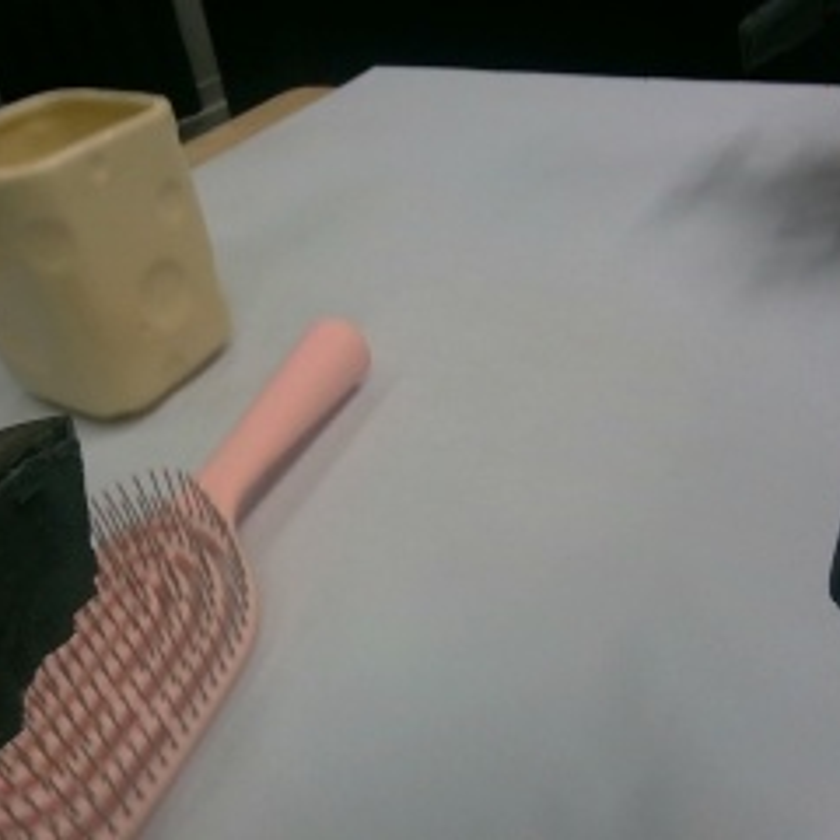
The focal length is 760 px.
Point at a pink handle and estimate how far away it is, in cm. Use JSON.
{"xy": [323, 369], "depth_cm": 29.5}
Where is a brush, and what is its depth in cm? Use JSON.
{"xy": [127, 691], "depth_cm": 21.3}
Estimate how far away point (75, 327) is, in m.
0.288
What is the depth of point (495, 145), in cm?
51.4
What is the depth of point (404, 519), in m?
0.262
